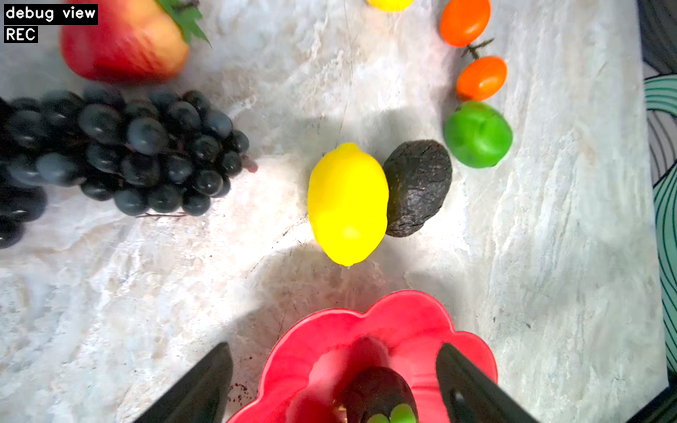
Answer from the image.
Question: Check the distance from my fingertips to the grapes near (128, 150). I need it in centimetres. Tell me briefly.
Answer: The grapes near (128, 150) is located 14.8 cm from the end effector's fingertips.

